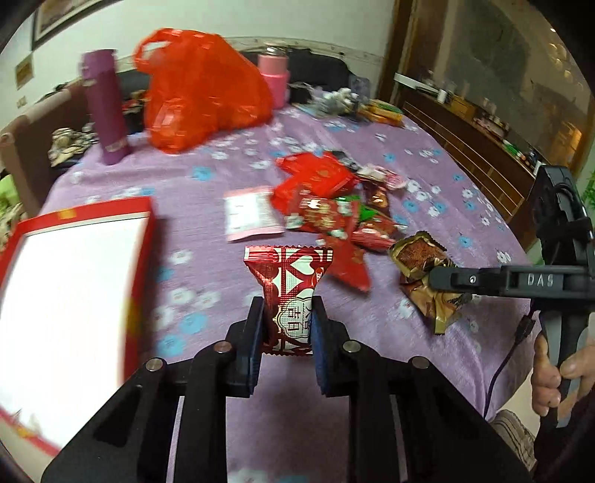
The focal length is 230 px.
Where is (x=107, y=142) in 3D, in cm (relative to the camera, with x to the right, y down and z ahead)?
(-30.8, -17.4, 27.7)

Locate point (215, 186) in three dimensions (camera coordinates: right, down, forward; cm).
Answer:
(-9.0, -7.3, 27.9)

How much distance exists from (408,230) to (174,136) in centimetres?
37.7

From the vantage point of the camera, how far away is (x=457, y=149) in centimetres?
83.3

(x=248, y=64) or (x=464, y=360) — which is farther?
(x=248, y=64)

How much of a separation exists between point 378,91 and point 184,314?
6.424 ft

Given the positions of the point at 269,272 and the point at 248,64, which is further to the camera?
the point at 248,64

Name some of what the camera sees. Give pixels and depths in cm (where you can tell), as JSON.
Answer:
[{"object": "red plastic bag", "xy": [201, 89], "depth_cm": 30.3}, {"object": "pink flask", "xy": [275, 80], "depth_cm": 44.1}, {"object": "purple bottle", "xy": [106, 108]}]

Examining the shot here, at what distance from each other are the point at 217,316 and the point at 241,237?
0.083 metres

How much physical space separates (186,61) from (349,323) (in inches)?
16.69

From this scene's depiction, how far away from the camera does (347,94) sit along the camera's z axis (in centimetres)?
48.5

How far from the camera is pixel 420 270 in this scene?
0.546 feet

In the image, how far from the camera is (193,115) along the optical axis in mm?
318

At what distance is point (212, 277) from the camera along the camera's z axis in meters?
0.195

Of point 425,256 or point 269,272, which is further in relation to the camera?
point 425,256

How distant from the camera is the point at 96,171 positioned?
0.861 feet

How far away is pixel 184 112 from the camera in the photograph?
11.98 inches

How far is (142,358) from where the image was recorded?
13.4cm
